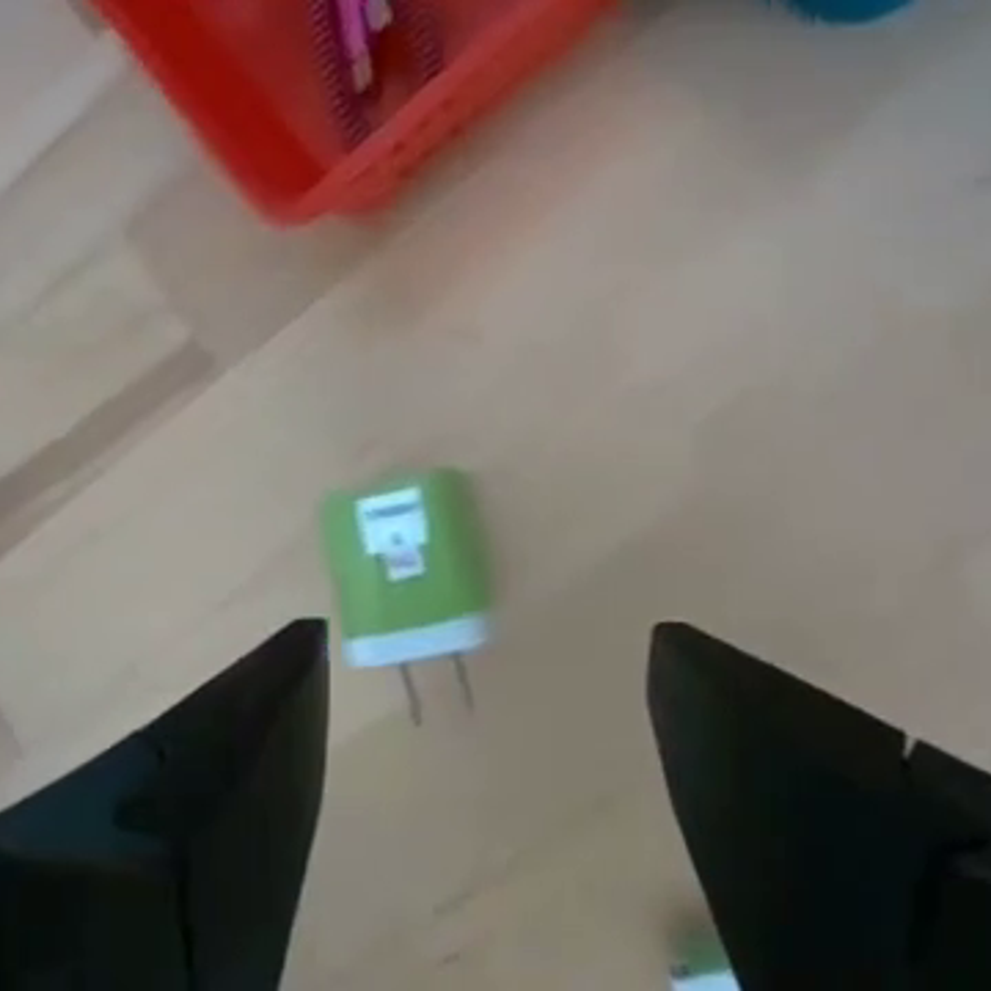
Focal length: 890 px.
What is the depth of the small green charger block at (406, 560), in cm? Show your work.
Physical span ≈ 3.9 cm
Edge pixels: (391, 481), (426, 659)
Span in the image = √((426 − 391)² + (659 − 481)²) = 181 px
Distance from the camera = focal length × physical span ÷ span in the image = 890 × 3.9 ÷ 181 = 19.2 cm
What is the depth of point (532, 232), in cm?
21.4
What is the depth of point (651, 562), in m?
0.211
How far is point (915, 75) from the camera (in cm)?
19.9
